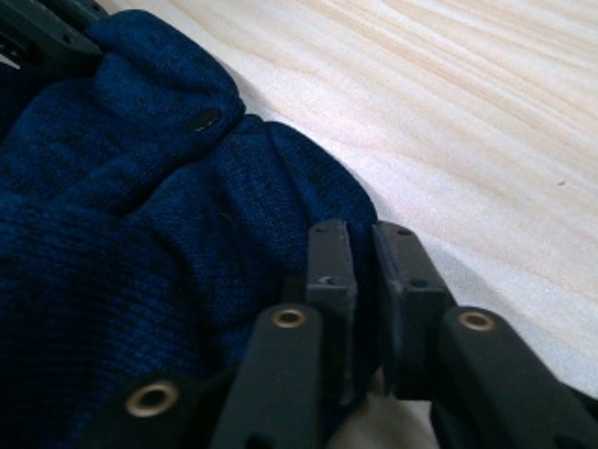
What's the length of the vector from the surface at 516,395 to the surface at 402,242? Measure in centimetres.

4.4cm

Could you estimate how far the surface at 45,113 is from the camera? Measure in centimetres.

12.7cm

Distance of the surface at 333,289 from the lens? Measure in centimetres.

7.3cm

